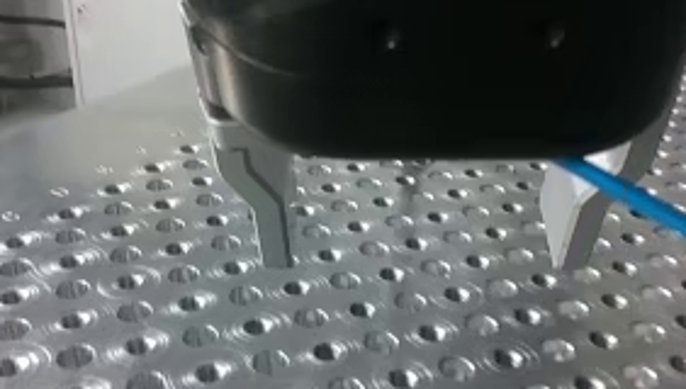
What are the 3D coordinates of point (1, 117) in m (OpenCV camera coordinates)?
(-0.888, -0.199, 1.970)

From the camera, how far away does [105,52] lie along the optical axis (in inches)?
63.48

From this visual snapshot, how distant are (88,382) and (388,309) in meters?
0.076

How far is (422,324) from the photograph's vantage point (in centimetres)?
19.2

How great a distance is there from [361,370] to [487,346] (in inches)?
1.35

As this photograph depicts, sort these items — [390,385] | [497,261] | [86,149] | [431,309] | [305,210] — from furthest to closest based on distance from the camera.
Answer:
[86,149], [305,210], [497,261], [431,309], [390,385]

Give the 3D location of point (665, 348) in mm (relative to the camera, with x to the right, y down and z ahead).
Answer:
(83, 40, 188)

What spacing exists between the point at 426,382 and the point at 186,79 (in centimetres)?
22.4

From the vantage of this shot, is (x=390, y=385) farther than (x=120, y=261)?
No

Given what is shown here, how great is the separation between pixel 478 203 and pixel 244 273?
0.090 meters

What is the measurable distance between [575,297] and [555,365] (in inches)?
1.27

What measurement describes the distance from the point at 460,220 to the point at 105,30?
1.492 m

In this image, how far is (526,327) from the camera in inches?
7.62

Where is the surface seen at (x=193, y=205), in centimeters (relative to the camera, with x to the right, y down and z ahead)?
(-4.9, 0.4, 24.2)

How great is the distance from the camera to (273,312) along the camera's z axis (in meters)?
0.193

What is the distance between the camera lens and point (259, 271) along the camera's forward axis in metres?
0.210

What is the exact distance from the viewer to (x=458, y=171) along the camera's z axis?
0.906ft

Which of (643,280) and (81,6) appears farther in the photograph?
(81,6)

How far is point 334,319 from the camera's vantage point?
0.191m

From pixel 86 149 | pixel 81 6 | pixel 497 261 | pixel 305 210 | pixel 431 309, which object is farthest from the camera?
pixel 81 6

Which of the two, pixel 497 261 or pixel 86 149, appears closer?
pixel 497 261

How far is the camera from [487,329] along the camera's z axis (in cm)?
19.4

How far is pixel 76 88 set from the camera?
1684 mm
